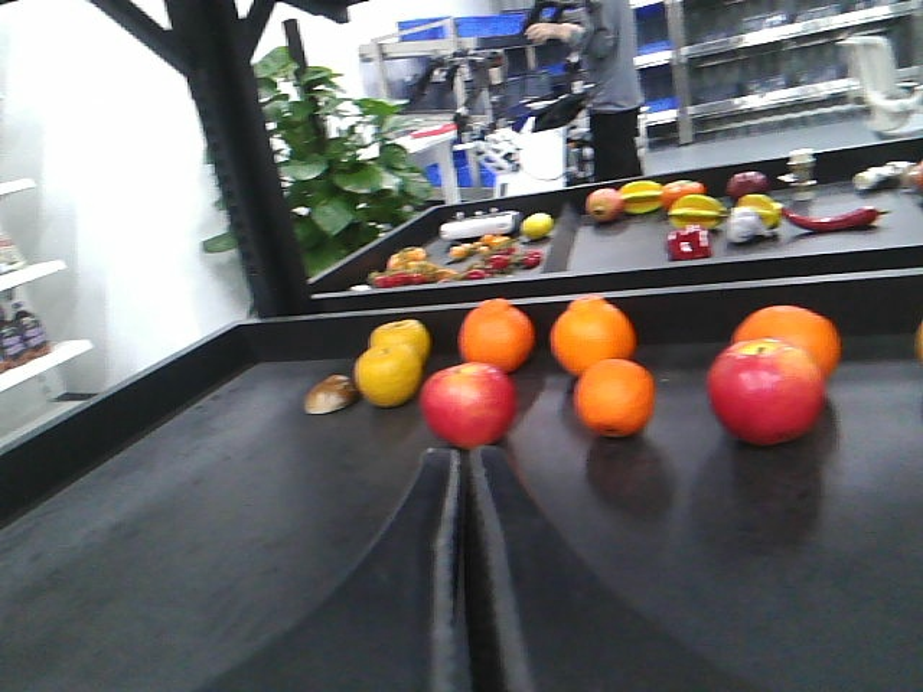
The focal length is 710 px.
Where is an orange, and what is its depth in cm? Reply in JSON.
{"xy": [616, 397], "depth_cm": 67.8}
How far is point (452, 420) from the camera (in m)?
0.72
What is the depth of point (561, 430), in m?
0.75
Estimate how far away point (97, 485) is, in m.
0.85
